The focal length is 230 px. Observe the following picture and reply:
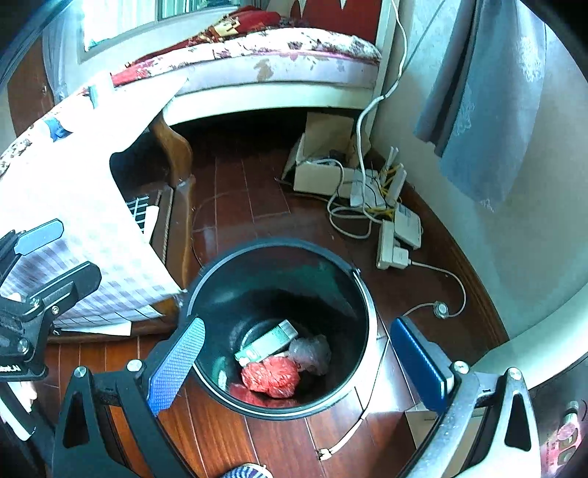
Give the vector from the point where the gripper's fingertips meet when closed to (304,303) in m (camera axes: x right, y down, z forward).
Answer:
(0.014, 0.058, 0.286)

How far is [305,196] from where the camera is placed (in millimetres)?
758

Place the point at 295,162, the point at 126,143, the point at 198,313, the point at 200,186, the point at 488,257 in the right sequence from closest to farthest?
the point at 126,143, the point at 198,313, the point at 488,257, the point at 295,162, the point at 200,186

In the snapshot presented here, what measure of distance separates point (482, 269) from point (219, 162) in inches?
41.45

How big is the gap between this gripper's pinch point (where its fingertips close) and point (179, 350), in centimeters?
7.0

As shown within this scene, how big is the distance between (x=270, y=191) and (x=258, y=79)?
396mm

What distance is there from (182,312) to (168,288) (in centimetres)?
4.5

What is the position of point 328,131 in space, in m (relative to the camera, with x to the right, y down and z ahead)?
(0.133, -0.491, 0.817)

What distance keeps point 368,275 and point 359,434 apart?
1.314ft

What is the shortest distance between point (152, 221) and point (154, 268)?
1.347ft

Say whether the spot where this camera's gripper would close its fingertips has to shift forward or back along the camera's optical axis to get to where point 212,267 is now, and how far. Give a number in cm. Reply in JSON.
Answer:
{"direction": "forward", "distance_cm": 16.1}

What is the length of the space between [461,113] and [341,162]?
55.0 cm

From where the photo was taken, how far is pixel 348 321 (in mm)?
322

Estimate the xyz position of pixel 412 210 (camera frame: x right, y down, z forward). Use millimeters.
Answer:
(421, -155, 730)

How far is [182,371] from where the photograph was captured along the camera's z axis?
8.1 centimetres

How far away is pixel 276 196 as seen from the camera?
753 mm

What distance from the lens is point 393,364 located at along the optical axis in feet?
1.435

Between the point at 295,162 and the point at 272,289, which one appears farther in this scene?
the point at 295,162

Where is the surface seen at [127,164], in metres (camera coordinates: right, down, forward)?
(-0.632, -0.332, 0.624)

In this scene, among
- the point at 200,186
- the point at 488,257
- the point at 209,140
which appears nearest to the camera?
the point at 488,257

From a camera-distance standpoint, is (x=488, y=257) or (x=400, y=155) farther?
(x=400, y=155)

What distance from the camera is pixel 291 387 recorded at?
1.109ft

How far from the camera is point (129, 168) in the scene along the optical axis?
639 millimetres

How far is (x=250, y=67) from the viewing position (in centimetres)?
50.9

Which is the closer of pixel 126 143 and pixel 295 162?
pixel 126 143

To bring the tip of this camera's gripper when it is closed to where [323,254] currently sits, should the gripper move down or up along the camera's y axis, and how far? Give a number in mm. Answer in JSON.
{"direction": "up", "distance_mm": 34}

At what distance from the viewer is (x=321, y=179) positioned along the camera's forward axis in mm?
708
